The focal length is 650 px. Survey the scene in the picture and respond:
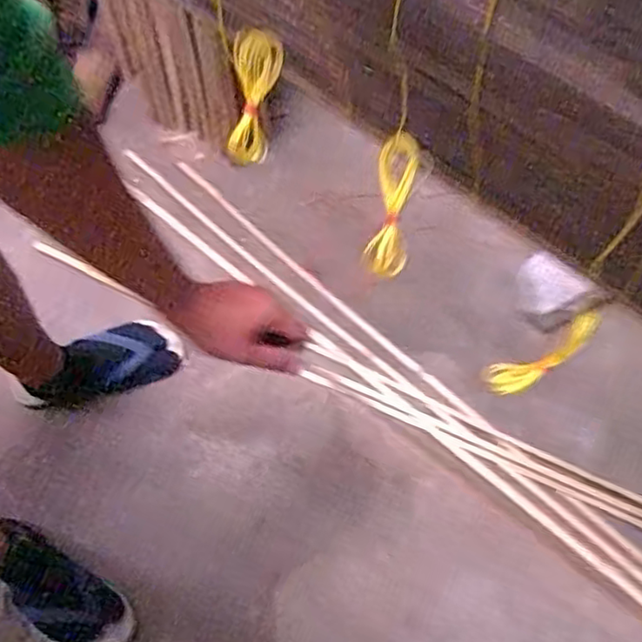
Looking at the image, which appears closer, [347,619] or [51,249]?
[347,619]

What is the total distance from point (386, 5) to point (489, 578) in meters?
0.768

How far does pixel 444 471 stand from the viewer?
987 mm

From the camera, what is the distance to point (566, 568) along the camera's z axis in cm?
91.1

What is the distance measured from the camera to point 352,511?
98.4 centimetres

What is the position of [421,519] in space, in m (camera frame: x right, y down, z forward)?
(0.154, 0.306, 0.964)

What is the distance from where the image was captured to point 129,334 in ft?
3.623

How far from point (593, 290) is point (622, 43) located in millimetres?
637

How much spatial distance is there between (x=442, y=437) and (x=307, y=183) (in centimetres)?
52.5

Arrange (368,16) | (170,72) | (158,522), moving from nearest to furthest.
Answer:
(368,16) → (158,522) → (170,72)

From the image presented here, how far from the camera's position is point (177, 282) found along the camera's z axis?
0.608 metres

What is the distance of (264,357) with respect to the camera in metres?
0.624

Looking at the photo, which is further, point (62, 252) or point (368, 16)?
point (62, 252)

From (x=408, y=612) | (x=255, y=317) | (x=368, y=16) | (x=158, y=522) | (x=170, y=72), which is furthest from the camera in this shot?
(x=170, y=72)

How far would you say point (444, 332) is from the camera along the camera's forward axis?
1.119 m

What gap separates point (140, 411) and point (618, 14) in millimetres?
909

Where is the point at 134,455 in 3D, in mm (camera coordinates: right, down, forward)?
(-297, 218, 1056)

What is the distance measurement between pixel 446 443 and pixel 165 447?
1.481ft

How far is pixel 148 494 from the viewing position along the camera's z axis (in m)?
1.035

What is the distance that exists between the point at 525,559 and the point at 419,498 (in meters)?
0.185

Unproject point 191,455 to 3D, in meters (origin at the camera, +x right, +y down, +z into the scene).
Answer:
(-0.207, 0.219, 1.053)

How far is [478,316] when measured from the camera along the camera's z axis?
1.111 m

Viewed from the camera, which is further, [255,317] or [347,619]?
[347,619]
